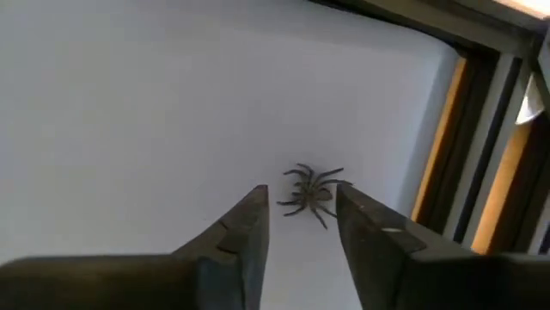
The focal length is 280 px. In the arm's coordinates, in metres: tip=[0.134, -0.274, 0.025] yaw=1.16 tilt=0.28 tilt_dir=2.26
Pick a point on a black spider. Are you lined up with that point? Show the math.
Black spider: at (314, 193)
Spot straight below the gripper: (286, 183)
Offset right in the image ~ 0.014 m
Offset up in the image ~ -0.006 m
Image right, in the arm's axes = (cos(yaw), sin(yaw)) = (cos(1.16), sin(1.16)) = (0.399, 0.917)
Image up, in the arm's axes = (-sin(yaw), cos(yaw)) = (-0.917, 0.399)
Move = offset right * image right + offset up * image up = 0.014 * (0.399, 0.917) + (-0.006) * (-0.917, 0.399) = (0.011, 0.010) m
New position = tip + move = (0.134, -0.274) + (0.011, 0.010) = (0.145, -0.264) m
Distance to move = sqrt(0.011**2 + 0.010**2) = 0.015 m
Lined up (within 0.02 m)? 0.015 < 0.02, so yes
